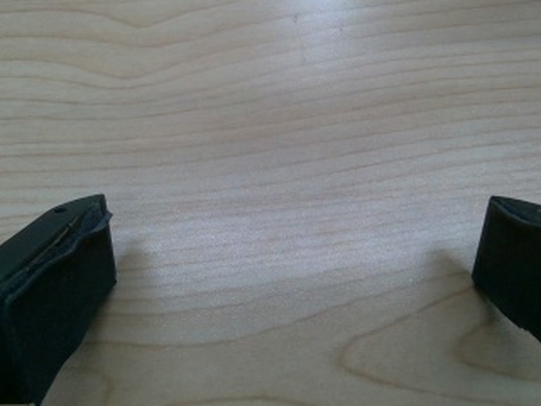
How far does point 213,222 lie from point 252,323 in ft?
0.098

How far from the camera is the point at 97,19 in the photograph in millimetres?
136

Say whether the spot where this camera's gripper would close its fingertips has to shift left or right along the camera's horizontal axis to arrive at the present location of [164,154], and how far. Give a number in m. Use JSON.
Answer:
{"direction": "left", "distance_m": 0.038}

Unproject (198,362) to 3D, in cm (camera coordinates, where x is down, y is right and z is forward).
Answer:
(3.9, -1.8, 8.9)

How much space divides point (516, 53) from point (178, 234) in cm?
13.4

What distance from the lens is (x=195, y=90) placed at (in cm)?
12.3

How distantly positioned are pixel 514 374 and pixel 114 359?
97mm

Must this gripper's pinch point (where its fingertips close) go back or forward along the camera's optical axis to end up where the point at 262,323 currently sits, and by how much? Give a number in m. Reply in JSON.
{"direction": "back", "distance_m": 0.019}

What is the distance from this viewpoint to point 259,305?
0.095 metres

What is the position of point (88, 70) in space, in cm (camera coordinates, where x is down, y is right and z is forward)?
(-4.7, -6.4, 12.6)

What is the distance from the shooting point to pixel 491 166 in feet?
0.375

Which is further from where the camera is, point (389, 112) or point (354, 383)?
point (389, 112)

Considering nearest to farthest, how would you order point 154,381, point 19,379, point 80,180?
1. point 19,379
2. point 154,381
3. point 80,180

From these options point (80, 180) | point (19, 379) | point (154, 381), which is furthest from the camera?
point (80, 180)

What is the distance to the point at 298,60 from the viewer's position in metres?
0.130

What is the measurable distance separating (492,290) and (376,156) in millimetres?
48

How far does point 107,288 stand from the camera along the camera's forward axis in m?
0.089

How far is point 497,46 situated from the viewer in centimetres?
13.6

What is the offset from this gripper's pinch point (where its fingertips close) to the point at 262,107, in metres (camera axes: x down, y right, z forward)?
(-0.034, -0.008, 0.010)

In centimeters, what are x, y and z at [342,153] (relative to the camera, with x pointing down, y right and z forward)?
(-1.6, 2.2, 11.5)

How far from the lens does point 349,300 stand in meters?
0.096

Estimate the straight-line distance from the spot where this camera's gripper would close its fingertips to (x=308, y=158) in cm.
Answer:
1.7

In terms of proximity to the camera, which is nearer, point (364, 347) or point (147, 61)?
point (364, 347)

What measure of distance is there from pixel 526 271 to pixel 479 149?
0.186ft

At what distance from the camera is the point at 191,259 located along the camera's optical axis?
100 millimetres

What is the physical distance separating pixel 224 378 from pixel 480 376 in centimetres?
6.1

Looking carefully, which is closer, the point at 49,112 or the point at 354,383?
the point at 354,383
